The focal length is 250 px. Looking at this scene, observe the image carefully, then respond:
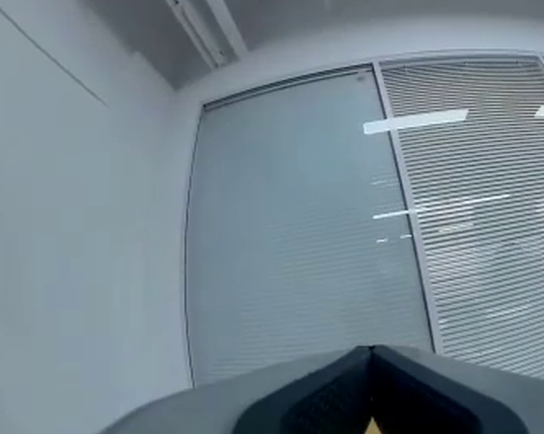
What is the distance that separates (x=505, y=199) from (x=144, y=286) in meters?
1.749

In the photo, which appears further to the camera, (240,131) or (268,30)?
(268,30)

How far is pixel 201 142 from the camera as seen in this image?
1515 mm

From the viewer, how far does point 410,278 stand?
82.2 cm

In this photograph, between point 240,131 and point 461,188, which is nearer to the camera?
point 461,188

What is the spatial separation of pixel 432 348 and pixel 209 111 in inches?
68.93

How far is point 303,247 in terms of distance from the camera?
105.1 centimetres

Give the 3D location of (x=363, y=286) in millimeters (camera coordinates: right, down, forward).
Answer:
(342, 275, 894)

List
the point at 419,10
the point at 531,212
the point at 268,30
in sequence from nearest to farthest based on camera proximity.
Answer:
the point at 531,212 < the point at 419,10 < the point at 268,30

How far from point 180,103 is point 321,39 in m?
1.029

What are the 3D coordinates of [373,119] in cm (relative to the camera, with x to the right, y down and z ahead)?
(46.9, -49.5, 110.8)

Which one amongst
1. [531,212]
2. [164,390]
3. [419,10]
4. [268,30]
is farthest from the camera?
[268,30]

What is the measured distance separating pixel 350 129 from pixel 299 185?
1.228 feet

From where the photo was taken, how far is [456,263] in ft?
2.485

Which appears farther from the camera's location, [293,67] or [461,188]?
[293,67]

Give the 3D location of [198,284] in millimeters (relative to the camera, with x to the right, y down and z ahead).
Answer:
(-360, 315, 1222)

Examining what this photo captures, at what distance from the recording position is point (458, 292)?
0.723 m

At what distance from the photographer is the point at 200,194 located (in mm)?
1383

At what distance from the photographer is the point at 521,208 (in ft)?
2.239

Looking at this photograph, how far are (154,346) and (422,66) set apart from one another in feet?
6.705

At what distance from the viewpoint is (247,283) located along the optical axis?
111.2cm

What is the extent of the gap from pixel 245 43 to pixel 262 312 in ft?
5.964

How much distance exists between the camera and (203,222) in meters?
1.316
